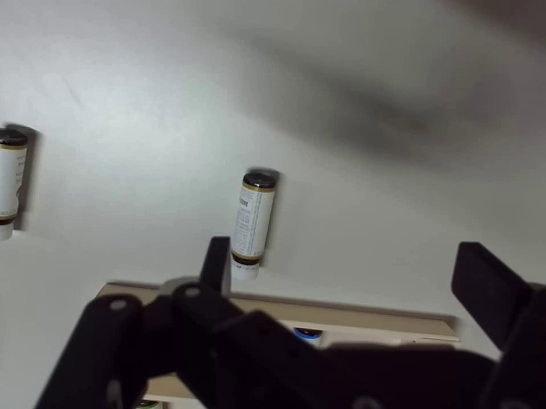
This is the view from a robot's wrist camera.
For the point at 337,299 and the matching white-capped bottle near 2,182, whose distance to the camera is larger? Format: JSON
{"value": "point at 337,299"}

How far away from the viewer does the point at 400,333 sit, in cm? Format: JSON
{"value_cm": 34}

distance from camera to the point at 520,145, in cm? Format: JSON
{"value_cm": 30}

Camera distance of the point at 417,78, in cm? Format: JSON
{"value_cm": 28}

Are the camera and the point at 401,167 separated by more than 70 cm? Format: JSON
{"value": false}

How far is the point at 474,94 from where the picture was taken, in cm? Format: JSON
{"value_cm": 29}

